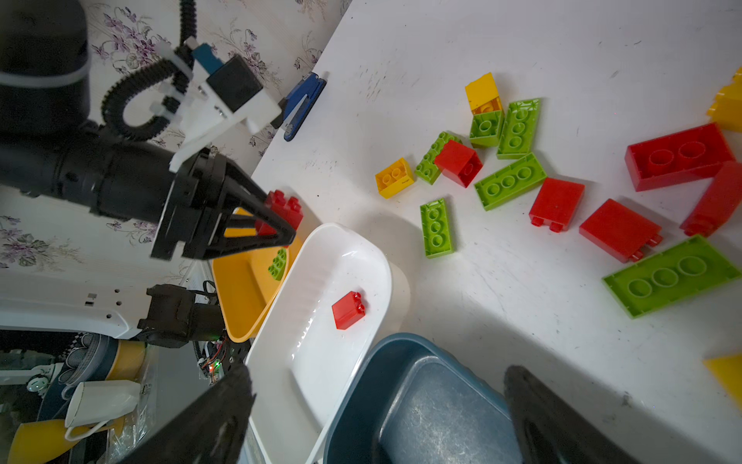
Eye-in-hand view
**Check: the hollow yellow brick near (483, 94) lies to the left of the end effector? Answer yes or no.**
No

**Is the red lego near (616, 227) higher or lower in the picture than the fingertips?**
In the picture, the red lego near (616, 227) appears higher than the fingertips.

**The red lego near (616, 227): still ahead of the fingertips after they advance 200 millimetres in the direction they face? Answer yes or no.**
No

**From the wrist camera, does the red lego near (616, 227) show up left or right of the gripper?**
Confirmed: right.

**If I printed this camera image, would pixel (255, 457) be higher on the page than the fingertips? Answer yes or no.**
No.

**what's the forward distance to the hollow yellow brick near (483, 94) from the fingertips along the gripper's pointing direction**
Around 0.272 metres forward.

